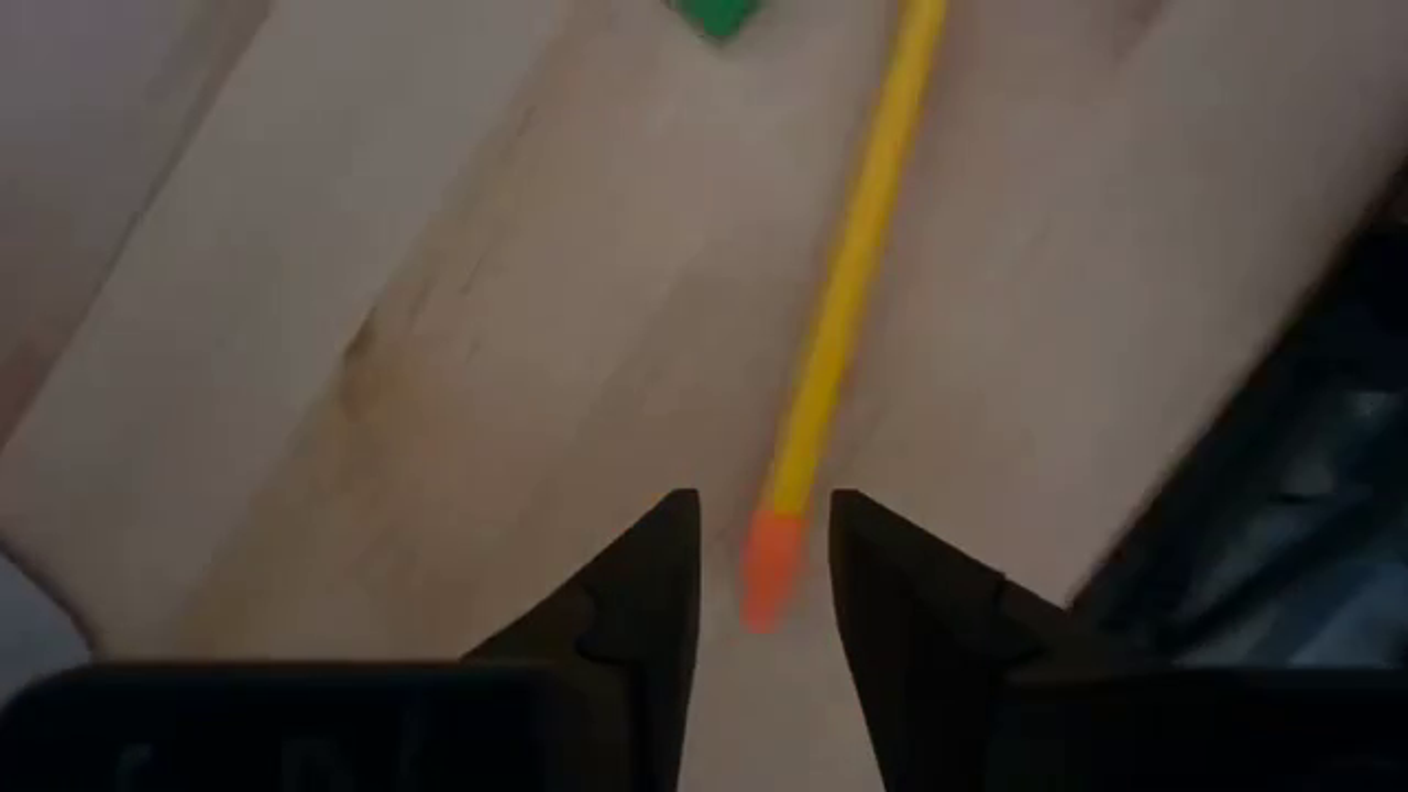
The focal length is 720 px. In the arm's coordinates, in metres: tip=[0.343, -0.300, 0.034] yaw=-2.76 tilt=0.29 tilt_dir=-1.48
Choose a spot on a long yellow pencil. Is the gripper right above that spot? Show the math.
Long yellow pencil: at (779, 520)
Where the gripper would land: (742, 478)
Gap right in the image ≈ 0.007 m
Gap up in the image ≈ -0.008 m
Image right, in the arm's axes = (cos(yaw), sin(yaw)) = (cos(-2.76), sin(-2.76)) = (-0.928, -0.372)
Image up, in the arm's axes = (-sin(yaw), cos(yaw)) = (0.372, -0.928)
Move = gap right * image right + gap up * image up = 0.007 * (-0.928, -0.372) + (-0.008) * (0.372, -0.928) = (-0.009, 0.005) m
Goal = tip + move = (0.343, -0.300) + (-0.009, 0.005) = (0.334, -0.295) m
Distance to move = sqrt((-0.009)^2 + 0.005^2) = 0.010 m
Lined up (within 0.02 m)? 0.010 < 0.02, so yes
